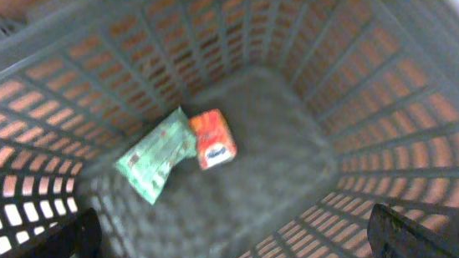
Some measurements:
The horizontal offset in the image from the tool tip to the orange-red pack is 3 cm to the left.
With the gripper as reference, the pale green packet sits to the left.
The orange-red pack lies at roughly 38 cm from the camera.
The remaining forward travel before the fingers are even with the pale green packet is 25 cm.
